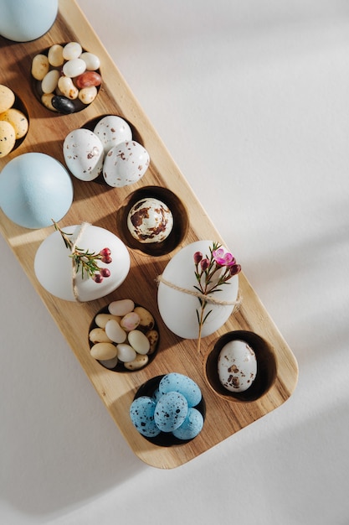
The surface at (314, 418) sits 52 centimeters from the camera.
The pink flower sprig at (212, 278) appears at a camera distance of 41 centimeters.
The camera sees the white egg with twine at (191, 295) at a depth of 42 centimeters.
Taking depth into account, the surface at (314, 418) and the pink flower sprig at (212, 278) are 17 centimeters apart.
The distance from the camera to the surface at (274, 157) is 51 centimeters.
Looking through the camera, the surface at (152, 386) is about 45 centimeters away.
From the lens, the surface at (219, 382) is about 46 centimeters away.
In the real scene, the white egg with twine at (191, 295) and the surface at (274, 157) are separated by 15 centimeters, point to point.
